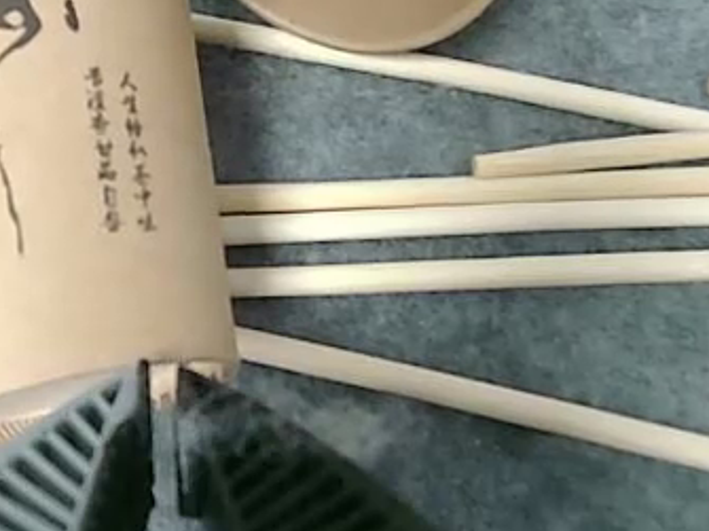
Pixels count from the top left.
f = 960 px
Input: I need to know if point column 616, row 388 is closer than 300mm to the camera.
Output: yes
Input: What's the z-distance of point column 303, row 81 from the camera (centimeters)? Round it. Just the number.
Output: 16
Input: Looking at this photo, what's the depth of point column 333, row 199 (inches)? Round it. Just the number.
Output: 6
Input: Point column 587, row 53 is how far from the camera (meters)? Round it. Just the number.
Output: 0.16
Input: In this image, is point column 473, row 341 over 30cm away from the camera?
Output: no
